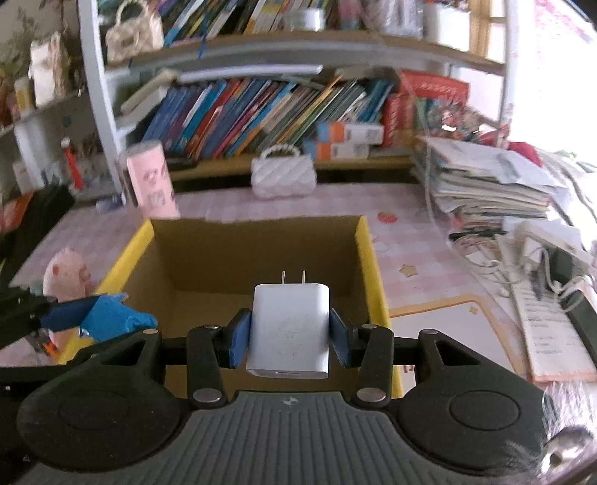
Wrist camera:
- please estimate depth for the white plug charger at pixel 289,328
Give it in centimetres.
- 12.1cm.
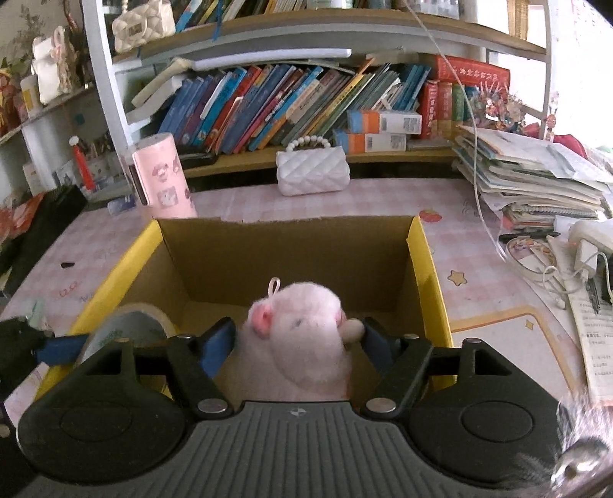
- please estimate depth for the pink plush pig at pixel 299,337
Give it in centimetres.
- 10.6cm.
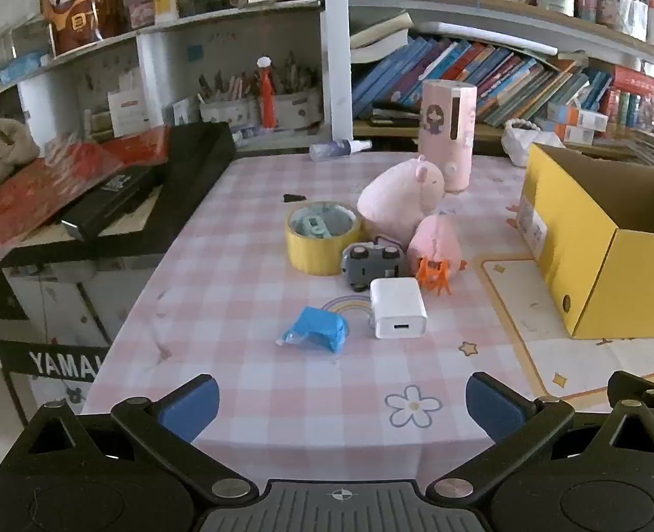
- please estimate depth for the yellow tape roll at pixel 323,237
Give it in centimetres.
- 40.1cm.
